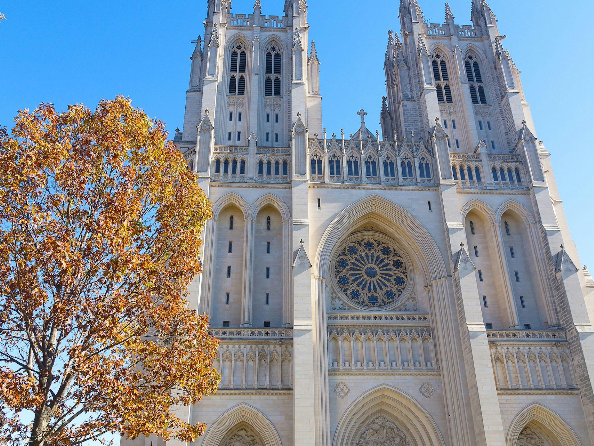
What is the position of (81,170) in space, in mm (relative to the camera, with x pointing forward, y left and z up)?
(11569, 5086, 1234)

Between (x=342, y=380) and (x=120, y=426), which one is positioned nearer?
(x=120, y=426)

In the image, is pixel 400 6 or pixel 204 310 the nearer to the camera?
pixel 204 310

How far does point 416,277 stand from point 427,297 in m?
1.46

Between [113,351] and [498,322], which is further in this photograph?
[498,322]

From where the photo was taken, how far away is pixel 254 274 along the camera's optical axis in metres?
25.5

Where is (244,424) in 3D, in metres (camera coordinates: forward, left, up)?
(21.64, 2.27, -8.70)

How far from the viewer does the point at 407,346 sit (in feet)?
79.7

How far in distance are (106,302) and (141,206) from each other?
261 centimetres

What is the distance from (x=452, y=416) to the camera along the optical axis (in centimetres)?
2246

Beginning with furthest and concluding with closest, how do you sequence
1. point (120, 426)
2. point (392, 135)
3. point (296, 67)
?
point (392, 135), point (296, 67), point (120, 426)

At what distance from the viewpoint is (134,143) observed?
42.5 ft

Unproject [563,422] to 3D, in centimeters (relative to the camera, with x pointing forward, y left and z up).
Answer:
(2259, -1169, -873)

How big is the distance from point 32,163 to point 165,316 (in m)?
4.64

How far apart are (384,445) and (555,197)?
1749cm

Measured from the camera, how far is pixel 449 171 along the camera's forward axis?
27992mm

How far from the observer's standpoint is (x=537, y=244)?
27.0 metres

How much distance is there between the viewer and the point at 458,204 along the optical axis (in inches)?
1080

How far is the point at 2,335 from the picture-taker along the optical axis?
1023 cm

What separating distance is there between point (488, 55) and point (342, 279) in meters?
19.3

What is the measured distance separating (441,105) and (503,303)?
1344 centimetres

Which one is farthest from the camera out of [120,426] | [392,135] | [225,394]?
[392,135]

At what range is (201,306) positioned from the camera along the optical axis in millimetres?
23242
